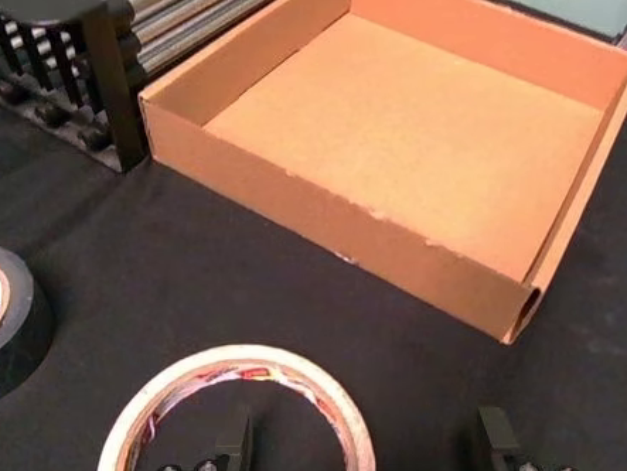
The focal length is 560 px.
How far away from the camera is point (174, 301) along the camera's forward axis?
0.237 m

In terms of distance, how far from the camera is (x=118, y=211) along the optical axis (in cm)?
27.1

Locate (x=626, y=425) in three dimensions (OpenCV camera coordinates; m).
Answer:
(0.122, 0.074, 0.206)

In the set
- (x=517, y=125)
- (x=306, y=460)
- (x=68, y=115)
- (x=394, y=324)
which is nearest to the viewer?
(x=306, y=460)

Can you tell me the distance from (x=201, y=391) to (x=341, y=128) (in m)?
0.169

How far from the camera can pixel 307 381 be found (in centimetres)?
21.0

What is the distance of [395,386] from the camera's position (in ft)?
0.704

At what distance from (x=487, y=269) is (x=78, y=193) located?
19.6 cm

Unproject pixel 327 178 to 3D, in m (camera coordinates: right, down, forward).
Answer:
(0.008, -0.029, 0.288)

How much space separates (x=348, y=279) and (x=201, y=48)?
150 millimetres

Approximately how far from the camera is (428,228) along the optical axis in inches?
10.56

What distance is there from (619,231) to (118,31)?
25.5cm

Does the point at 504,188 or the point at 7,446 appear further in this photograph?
the point at 504,188

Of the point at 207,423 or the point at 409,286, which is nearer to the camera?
the point at 207,423

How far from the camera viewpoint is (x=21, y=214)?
0.877 ft

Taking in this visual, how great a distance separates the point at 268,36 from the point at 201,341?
0.627 feet

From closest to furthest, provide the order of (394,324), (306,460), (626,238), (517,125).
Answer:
(306,460) < (394,324) < (626,238) < (517,125)

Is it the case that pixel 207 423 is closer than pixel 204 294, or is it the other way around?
pixel 207 423

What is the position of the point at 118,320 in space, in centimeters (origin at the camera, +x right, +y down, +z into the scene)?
(-8.0, 3.5, 23.1)

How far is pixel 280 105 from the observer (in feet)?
1.075

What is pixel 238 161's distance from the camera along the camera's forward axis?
25.3 cm

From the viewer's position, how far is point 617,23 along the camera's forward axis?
393 millimetres

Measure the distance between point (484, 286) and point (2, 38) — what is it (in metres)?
0.260
